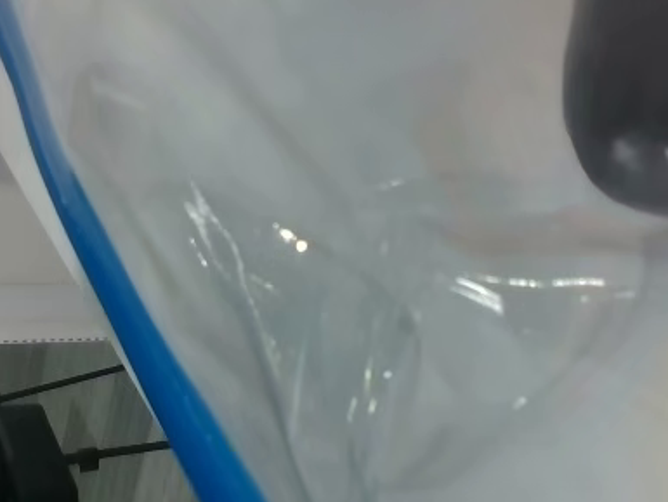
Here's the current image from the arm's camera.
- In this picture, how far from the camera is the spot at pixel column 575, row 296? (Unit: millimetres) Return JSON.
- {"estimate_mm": 265}
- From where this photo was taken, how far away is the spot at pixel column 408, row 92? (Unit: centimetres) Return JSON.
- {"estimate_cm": 32.7}
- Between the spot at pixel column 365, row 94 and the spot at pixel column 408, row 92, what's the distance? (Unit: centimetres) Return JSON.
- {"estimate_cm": 2.1}
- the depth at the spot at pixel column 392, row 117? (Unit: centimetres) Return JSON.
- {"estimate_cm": 33.1}
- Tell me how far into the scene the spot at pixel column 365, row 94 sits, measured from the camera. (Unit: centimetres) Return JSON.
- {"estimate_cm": 34.3}
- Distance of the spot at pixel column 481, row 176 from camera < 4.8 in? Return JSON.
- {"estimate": false}
